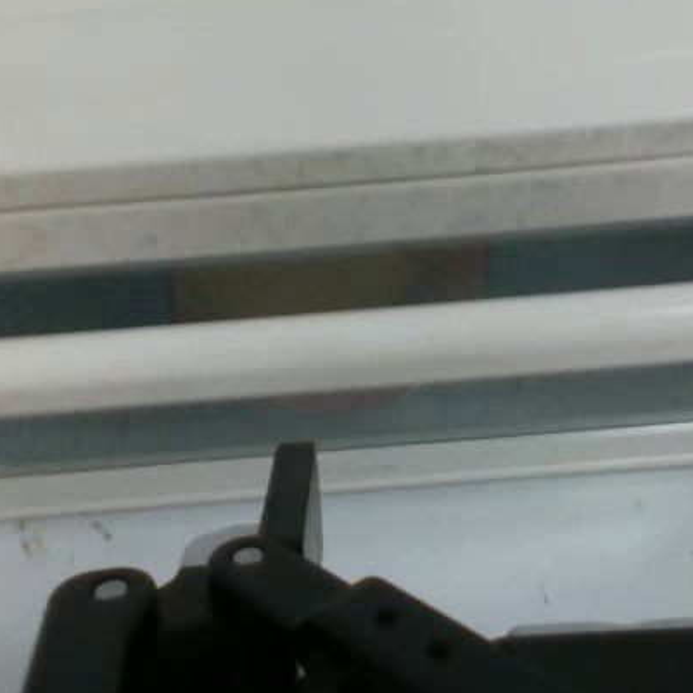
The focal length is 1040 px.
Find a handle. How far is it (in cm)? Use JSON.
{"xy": [379, 351], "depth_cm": 27.5}
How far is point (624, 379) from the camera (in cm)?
43.9
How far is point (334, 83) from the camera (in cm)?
28.5
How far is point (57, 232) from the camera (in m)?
0.297
